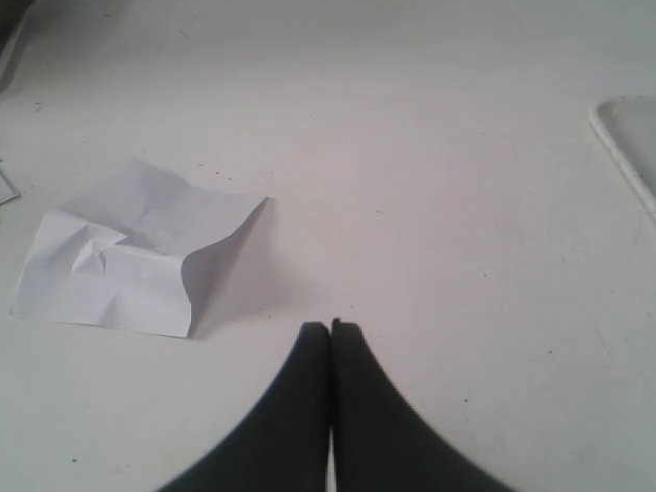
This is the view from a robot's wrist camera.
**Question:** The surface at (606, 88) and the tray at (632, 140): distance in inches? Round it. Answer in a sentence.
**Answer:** The real-world distance between the surface at (606, 88) and the tray at (632, 140) is approximately 3 in.

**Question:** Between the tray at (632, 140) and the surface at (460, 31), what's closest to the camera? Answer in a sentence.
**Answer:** The tray at (632, 140) and the surface at (460, 31) differ in depth, and the closer of them is the tray at (632, 140).

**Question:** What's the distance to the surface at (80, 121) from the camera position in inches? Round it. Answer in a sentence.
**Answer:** The image puts the surface at (80, 121) at a depth of 17 in.

